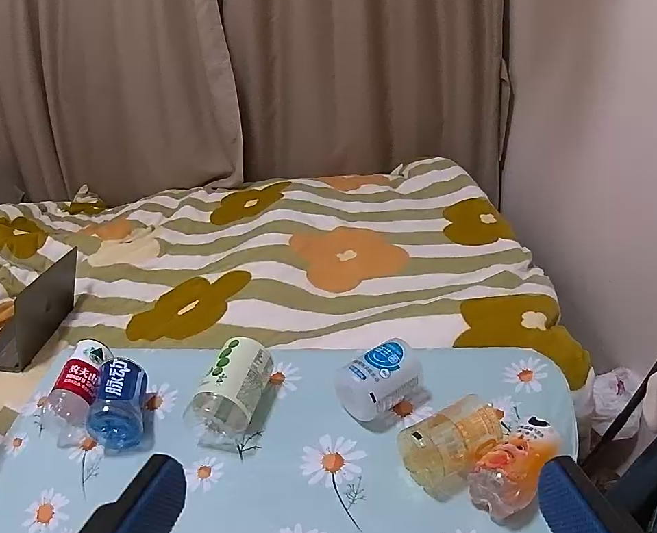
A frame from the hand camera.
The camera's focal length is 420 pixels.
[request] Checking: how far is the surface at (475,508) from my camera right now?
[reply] The camera is 12.1 in from the surface at (475,508).
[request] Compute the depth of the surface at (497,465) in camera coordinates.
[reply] 11.3 in.
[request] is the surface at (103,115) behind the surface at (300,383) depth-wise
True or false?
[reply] true
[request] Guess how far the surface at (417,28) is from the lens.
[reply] Approximately 53.4 in.
